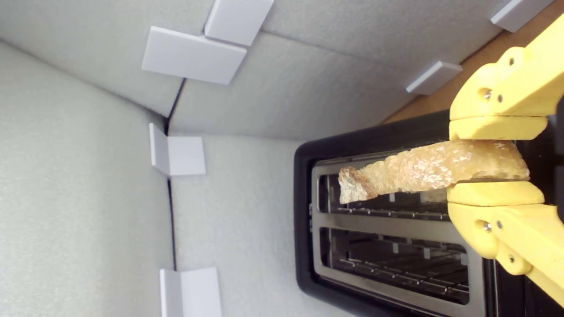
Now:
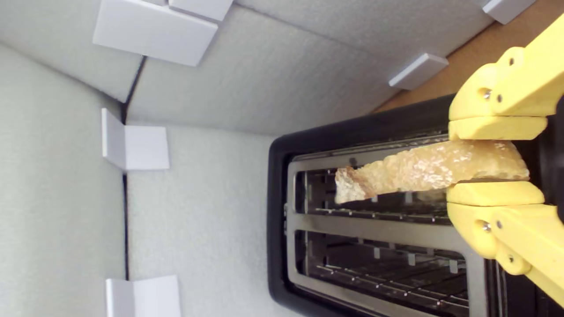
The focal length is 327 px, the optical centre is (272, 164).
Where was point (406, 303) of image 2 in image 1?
[419, 290]
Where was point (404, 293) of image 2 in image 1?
[417, 282]
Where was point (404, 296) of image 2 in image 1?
[417, 284]
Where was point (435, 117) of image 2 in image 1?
[438, 128]
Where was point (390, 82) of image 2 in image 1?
[407, 89]
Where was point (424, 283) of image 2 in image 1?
[437, 274]
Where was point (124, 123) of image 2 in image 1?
[167, 134]
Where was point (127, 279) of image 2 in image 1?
[175, 270]
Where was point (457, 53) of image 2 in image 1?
[470, 60]
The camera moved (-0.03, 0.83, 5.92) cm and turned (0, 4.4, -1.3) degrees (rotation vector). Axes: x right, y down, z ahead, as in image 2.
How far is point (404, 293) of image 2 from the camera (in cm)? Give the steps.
Match in image 1: (417, 282)
Lens distortion: small
With the camera's turn undone = (417, 282) rotated by (0, -4.4, 1.3) degrees = (385, 281)
Shift in x = 385 - 404 = -19 px
Pixels from centre = 385 - 272 = 113 px
Depth = (focal length * move right - pixels from centre * move ahead) / shift = (327 * (-0.03) - 113 * 5.92) / (-19) = (-9.81 - 668.96) / (-19) = -678.77 / (-19) = 35.7 cm
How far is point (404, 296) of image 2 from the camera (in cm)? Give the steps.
Match in image 1: (417, 284)
Lens distortion: small
With the camera's turn undone = (417, 284) rotated by (0, -4.4, 1.3) degrees = (385, 283)
Shift in x = 385 - 404 = -19 px
Pixels from centre = 385 - 272 = 113 px
Depth = (focal length * move right - pixels from centre * move ahead) / shift = (327 * (-0.03) - 113 * 5.92) / (-19) = (-9.81 - 668.96) / (-19) = -678.77 / (-19) = 35.7 cm
